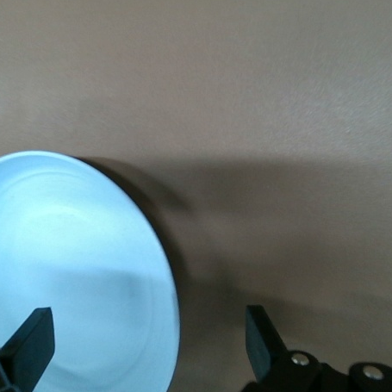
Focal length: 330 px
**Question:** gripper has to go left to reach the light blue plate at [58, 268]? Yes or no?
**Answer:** Yes

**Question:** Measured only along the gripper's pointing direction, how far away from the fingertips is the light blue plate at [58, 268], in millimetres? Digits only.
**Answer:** 76

